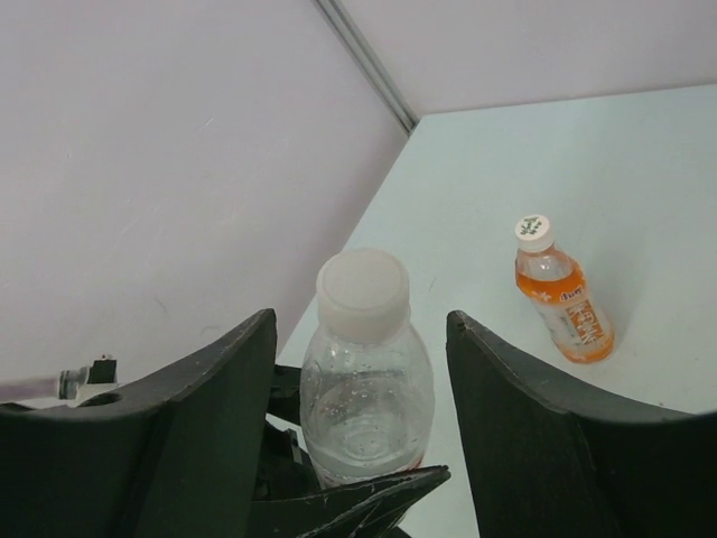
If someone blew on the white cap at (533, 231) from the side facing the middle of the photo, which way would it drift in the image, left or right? right
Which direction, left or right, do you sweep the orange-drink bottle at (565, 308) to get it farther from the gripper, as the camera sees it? right
